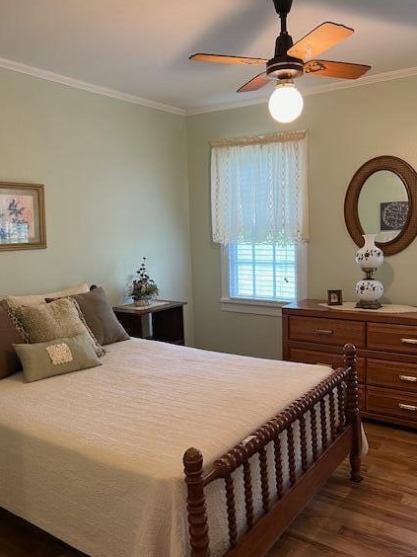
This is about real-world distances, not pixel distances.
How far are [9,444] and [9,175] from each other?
1.95m

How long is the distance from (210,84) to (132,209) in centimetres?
124

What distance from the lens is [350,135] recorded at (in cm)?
389

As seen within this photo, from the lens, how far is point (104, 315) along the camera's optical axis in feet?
11.1

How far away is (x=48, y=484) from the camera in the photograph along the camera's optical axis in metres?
1.96

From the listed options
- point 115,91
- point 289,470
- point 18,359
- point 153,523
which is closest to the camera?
point 153,523

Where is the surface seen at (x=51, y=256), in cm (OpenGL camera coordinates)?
(-118, 17, -363)

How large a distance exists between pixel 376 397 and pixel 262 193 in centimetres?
202

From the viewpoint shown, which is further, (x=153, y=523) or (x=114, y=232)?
(x=114, y=232)

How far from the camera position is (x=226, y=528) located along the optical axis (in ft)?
5.76

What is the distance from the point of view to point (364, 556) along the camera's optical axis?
2.12 meters

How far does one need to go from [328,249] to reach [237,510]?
2699mm

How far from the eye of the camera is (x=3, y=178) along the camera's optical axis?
10.8 ft

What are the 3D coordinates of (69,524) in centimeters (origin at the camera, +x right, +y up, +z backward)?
(-56, -99, -191)

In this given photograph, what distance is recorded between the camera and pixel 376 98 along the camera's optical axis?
3.73 metres

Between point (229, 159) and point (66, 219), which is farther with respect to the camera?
point (229, 159)

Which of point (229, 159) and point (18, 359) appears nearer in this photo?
point (18, 359)

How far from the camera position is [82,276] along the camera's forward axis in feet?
12.6

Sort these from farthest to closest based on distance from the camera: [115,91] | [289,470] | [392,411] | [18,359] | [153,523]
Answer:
[115,91]
[392,411]
[18,359]
[289,470]
[153,523]

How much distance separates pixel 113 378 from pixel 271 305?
83.3 inches

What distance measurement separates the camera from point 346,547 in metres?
2.18

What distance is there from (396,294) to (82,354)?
96.9 inches

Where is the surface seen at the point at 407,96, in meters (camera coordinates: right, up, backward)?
(1.51, 1.37, -3.60)
